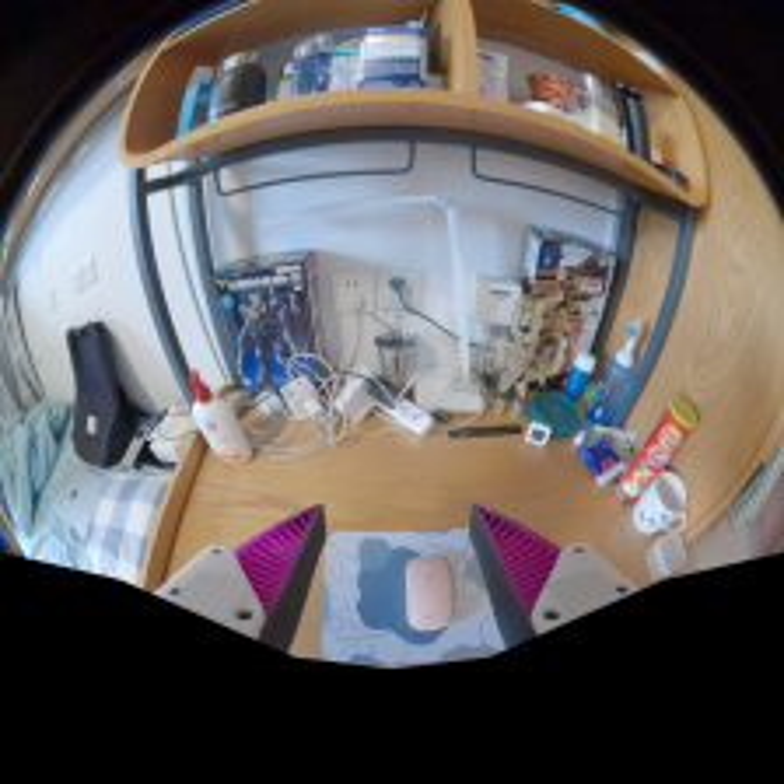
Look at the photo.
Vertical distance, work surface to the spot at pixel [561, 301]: 9.4 in
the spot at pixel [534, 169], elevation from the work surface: 19.5 in
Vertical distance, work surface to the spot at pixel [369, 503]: 0.0 in
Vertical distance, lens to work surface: 17.8 in
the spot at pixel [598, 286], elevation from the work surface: 11.2 in
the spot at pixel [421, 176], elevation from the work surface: 17.7 in
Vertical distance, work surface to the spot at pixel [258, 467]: 0.0 in
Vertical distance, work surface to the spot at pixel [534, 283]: 10.6 in
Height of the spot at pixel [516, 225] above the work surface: 14.5 in
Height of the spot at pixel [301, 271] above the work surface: 11.5 in
